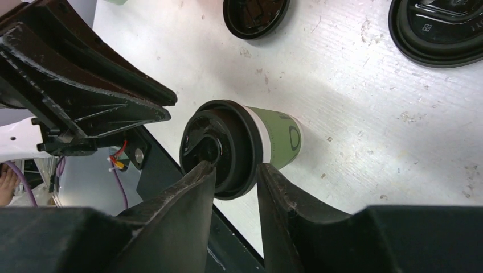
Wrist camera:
Would the camera flash's light be stronger by the time it reached the black lid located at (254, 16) than at the cup? no
Dragging both straight at the camera, does the black lid reach it after the cup? yes
